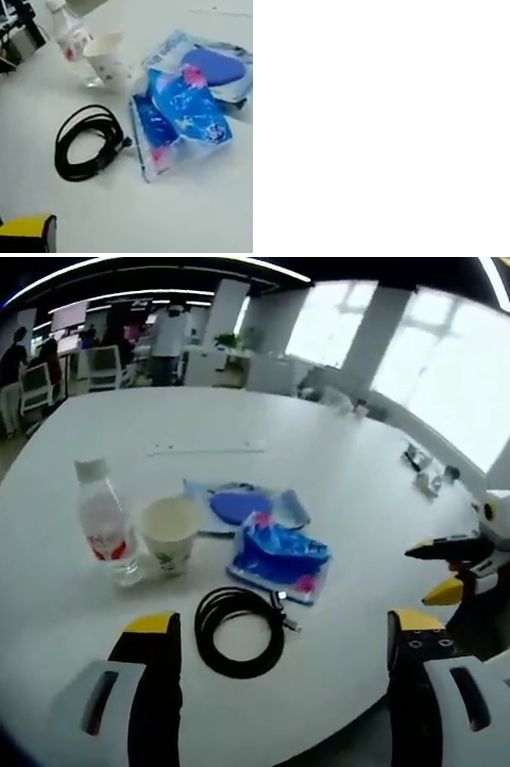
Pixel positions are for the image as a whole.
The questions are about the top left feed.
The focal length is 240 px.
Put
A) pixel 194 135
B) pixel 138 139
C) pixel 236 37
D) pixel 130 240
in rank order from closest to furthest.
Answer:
pixel 130 240, pixel 194 135, pixel 138 139, pixel 236 37

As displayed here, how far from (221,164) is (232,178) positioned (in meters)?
0.021

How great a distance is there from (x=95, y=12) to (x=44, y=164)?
0.659 m

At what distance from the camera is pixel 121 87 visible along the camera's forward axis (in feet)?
1.273

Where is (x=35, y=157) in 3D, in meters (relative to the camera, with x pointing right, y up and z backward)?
(-0.147, -0.051, -0.370)

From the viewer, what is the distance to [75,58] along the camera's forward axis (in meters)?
0.395

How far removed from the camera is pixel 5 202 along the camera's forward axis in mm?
327

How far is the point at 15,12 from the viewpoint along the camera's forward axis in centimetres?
74.2

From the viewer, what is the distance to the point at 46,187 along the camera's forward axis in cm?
31.6

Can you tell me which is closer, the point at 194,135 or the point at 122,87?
the point at 194,135

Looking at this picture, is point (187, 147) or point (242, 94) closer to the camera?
point (187, 147)

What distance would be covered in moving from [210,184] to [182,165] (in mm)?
39

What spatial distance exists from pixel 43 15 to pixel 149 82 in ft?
6.803

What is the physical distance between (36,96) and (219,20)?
430 mm

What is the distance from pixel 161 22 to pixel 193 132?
15.03 inches

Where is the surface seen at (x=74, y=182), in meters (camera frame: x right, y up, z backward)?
(-0.068, -0.073, -0.304)

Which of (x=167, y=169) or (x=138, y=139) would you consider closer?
(x=167, y=169)

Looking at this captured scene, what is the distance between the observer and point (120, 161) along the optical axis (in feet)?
0.980

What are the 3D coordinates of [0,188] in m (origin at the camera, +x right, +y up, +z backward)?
(-0.208, -0.103, -0.353)

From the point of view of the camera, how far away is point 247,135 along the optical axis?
0.248 meters

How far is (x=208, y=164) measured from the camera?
246 mm

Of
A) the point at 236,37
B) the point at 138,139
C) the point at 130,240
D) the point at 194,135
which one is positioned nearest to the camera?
the point at 130,240

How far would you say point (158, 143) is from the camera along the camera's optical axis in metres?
0.279
